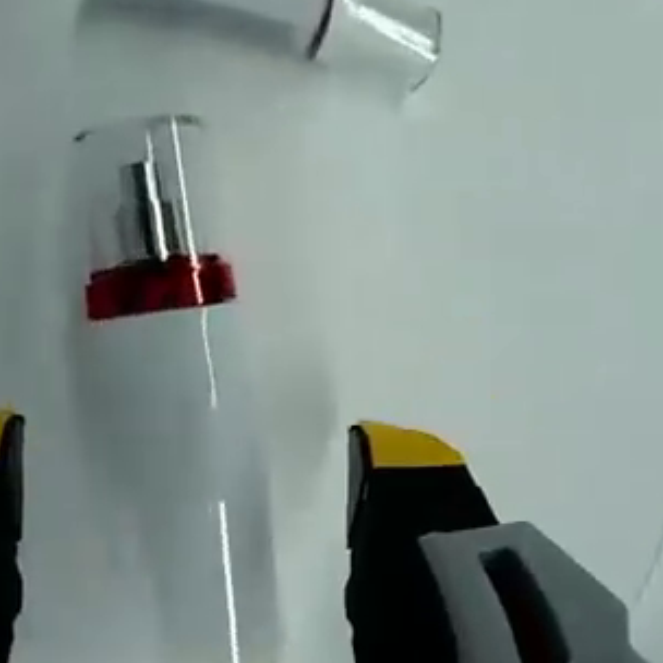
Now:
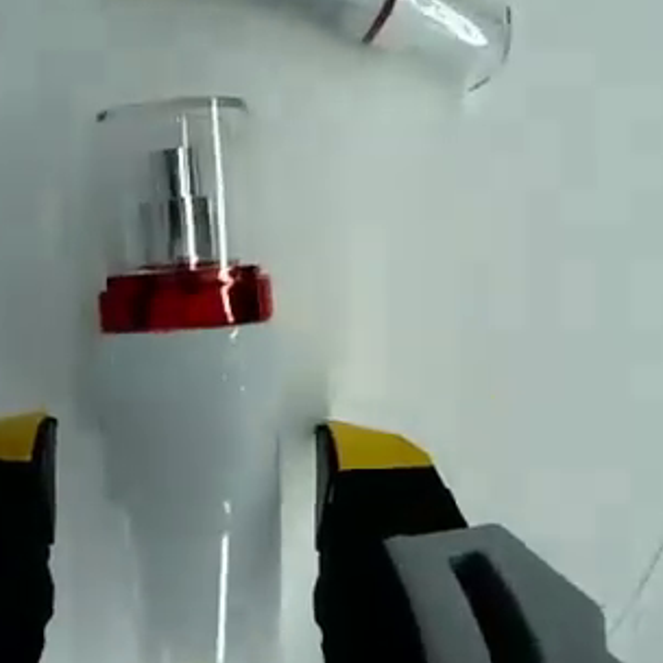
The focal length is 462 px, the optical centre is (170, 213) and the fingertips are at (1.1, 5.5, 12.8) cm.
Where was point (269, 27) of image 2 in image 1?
[222, 54]
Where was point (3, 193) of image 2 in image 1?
out of view
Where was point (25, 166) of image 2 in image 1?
[14, 189]
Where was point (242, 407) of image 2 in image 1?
[216, 384]
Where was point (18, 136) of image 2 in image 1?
[7, 162]
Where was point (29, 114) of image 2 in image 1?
[16, 143]
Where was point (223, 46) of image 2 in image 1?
[183, 74]
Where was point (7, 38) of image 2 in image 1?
out of view
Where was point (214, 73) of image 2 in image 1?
[176, 97]
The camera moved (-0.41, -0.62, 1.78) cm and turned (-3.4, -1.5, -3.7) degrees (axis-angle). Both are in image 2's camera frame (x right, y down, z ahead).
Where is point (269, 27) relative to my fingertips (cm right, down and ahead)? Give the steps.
Match in image 1: (222, 54)
Lens distortion: too large to triangulate
Depth by eye ≈ 13.4 cm
Right of the camera ≈ 3.1 cm
Down from the camera ≈ -5.8 cm
From the fingertips = (right, down, depth) - fingertips = (3.1, -5.8, 13.4) - (1.1, 5.5, 12.8) = (2.0, -11.3, 0.6) cm
Is that point where the fingertips would close? no
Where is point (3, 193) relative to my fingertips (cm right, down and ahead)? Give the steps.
Match in image 1: out of view, so can't triangulate
Depth by eye ≈ 13.4 cm
Right of the camera ≈ -5.1 cm
Down from the camera ≈ -0.6 cm
From the fingertips = (right, down, depth) - fingertips = (-5.1, -0.6, 13.4) - (1.1, 5.5, 12.8) = (-6.2, -6.1, 0.6) cm
Is that point where the fingertips would close? no
